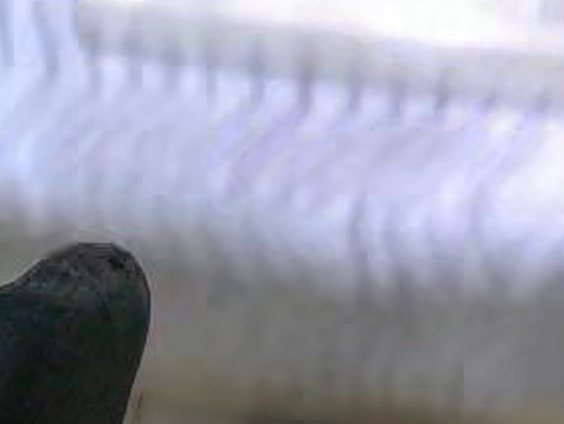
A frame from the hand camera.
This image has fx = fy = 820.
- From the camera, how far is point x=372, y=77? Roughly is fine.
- Maybe 26 centimeters.
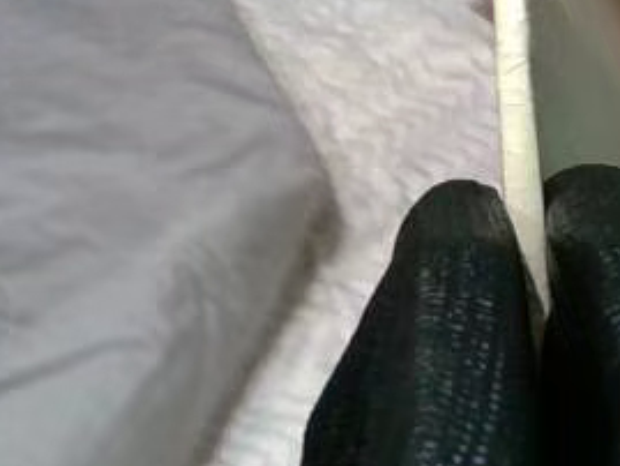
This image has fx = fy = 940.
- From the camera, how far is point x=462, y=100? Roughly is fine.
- Maybe 68 centimeters.
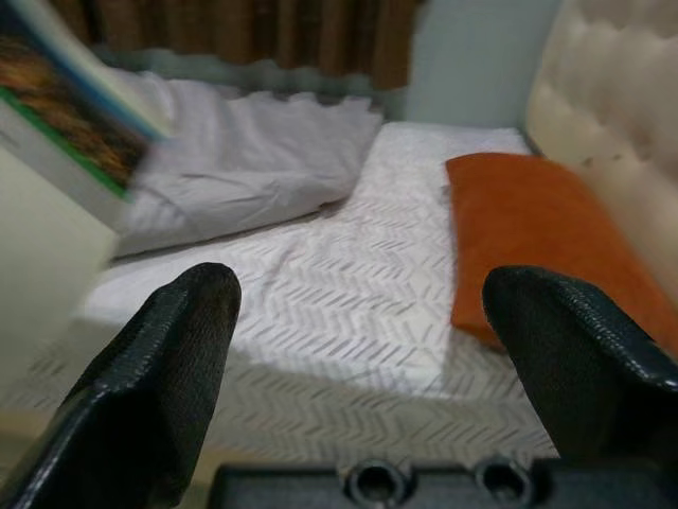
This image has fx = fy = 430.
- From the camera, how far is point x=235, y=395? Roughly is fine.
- Maybe 53 centimeters.
